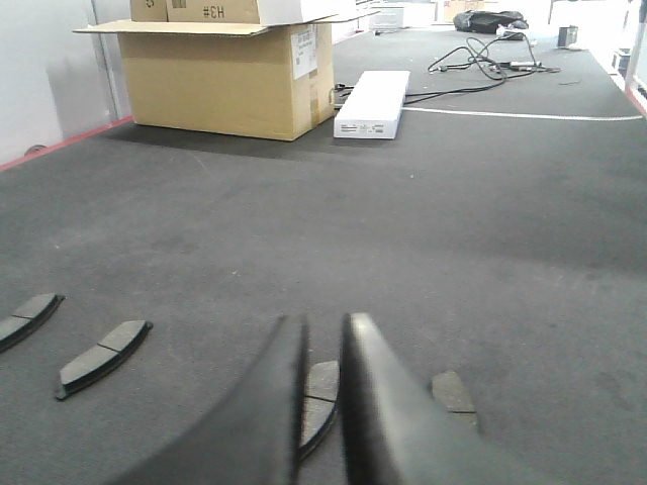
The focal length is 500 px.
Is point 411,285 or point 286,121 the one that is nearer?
point 411,285

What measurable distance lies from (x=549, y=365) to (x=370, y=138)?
29.15 inches

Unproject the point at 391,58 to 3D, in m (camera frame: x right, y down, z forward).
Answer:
(0.293, -0.733, 2.183)

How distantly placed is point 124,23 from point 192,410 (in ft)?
3.379

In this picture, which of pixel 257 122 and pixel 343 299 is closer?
pixel 343 299

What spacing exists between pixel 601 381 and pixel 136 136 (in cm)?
108.9

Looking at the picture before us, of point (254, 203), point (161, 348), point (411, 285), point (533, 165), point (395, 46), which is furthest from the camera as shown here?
point (395, 46)

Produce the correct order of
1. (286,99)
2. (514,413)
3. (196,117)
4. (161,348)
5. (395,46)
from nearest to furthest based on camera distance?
(514,413)
(161,348)
(286,99)
(196,117)
(395,46)

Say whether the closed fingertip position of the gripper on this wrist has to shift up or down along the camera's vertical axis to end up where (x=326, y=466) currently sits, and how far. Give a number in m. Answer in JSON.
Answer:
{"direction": "down", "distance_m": 0.157}

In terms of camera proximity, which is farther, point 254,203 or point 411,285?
point 254,203

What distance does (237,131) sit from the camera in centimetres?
117.4

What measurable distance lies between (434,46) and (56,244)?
6.894 ft

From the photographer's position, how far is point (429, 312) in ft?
1.832

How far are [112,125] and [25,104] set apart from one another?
223 millimetres

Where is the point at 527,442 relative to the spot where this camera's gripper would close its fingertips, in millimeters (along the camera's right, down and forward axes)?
(151, 132, 257)

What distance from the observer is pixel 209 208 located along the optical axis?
0.826m

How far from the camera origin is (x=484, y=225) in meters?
0.742

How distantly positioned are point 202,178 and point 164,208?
137 millimetres

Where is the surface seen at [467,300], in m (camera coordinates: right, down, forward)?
(0.164, 0.086, 0.575)

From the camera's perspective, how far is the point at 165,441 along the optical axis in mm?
387

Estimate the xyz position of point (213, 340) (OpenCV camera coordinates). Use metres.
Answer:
(-0.106, 0.110, 0.481)

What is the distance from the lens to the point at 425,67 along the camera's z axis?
6.356 ft

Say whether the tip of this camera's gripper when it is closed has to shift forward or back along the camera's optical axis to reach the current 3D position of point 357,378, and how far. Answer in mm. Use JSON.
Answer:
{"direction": "back", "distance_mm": 22}

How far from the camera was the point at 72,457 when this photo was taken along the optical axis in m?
0.371

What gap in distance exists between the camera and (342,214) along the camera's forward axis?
78.7cm

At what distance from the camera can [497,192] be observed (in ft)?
2.786

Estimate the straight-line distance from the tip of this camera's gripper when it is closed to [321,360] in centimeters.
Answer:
39.2
